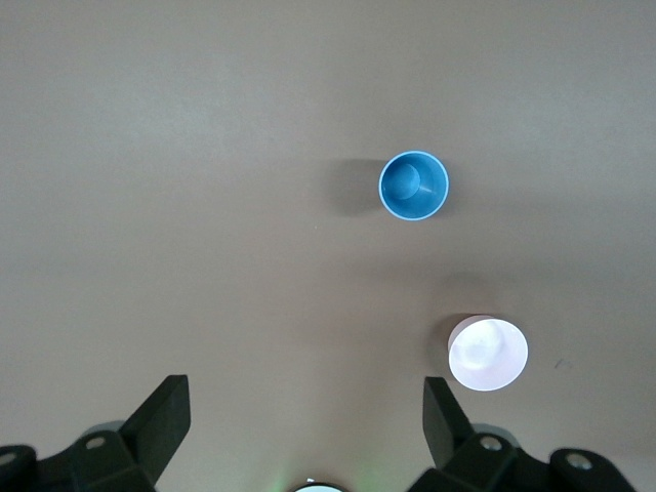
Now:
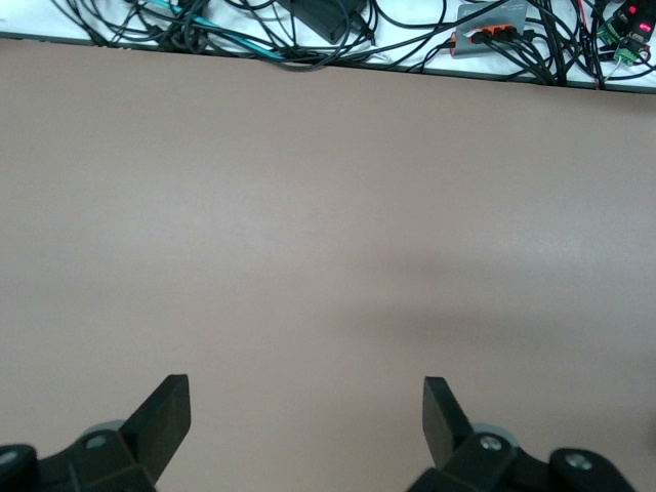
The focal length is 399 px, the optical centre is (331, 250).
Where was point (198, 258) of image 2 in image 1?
[163, 98]
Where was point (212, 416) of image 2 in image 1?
[198, 258]
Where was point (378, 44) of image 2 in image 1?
out of view
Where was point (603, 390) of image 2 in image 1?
[574, 211]
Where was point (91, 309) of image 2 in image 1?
[62, 159]
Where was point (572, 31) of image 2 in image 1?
out of view
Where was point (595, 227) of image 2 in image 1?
[579, 38]
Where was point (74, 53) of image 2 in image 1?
out of view
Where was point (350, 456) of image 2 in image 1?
[332, 287]
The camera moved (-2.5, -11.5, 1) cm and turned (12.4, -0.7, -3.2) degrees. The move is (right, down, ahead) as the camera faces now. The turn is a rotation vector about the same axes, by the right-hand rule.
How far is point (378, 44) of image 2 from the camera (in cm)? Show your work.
Same point in image 1: out of view, so can't triangulate
Estimated depth ~ 57.2 cm
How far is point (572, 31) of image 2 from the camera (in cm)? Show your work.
Same point in image 1: out of view, so can't triangulate
Estimated depth ~ 56.5 cm
